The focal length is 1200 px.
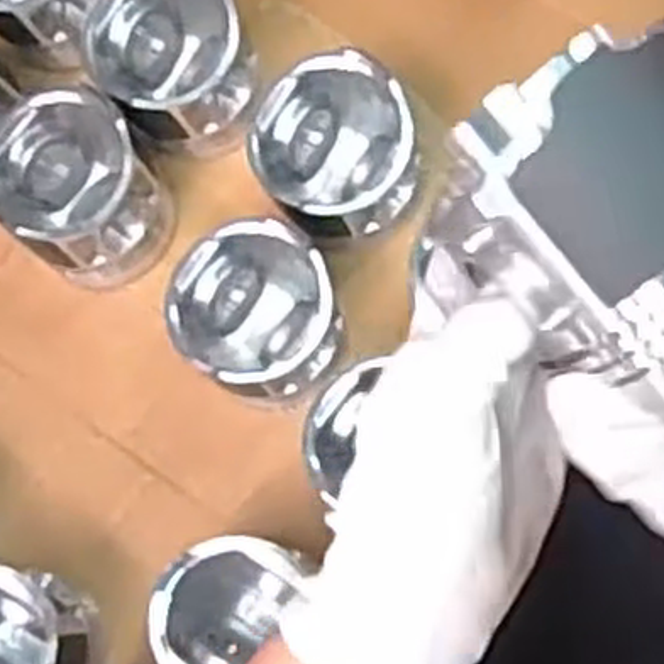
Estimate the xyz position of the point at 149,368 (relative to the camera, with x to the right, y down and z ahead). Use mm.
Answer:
(-102, 22, 687)

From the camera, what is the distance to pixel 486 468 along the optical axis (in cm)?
31.9

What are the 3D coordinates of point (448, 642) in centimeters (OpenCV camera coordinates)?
(3.3, 8.8, 33.3)

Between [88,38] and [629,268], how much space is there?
1.431 ft

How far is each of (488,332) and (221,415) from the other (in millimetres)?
382

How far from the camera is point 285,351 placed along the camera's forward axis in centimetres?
60.6

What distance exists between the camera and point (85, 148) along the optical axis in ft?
2.245

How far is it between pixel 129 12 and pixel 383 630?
434 mm

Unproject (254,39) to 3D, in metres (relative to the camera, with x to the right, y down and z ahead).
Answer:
(-0.043, -0.166, 0.711)

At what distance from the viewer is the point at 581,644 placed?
0.444m

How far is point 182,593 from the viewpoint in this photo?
1.889 feet

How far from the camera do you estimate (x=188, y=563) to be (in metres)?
0.574

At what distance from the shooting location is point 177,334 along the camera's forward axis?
24.09 inches

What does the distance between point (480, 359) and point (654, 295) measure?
0.155 feet

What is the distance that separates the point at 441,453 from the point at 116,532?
1.307 ft

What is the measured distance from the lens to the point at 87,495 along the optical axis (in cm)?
68.3

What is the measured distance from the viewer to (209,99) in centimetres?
64.4
